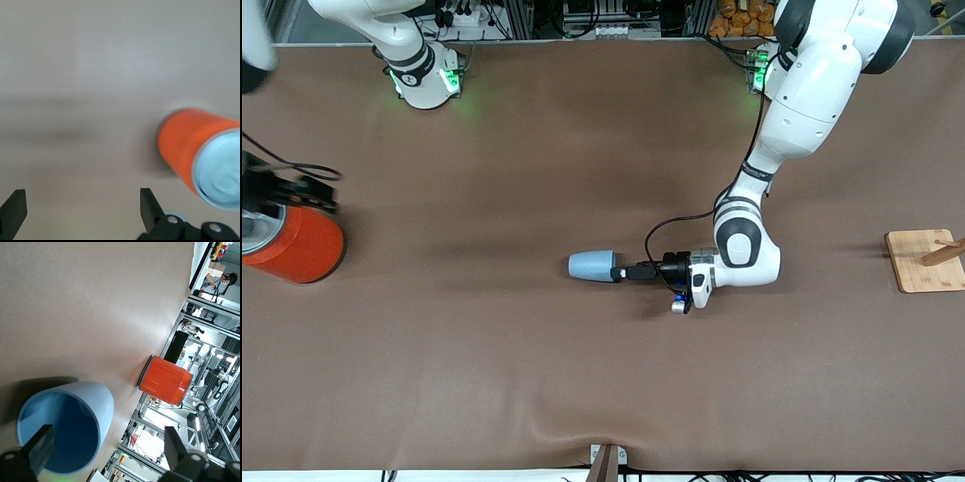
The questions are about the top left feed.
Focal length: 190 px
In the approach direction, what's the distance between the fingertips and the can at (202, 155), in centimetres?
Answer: 20.0 cm
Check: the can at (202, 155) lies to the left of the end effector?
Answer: no
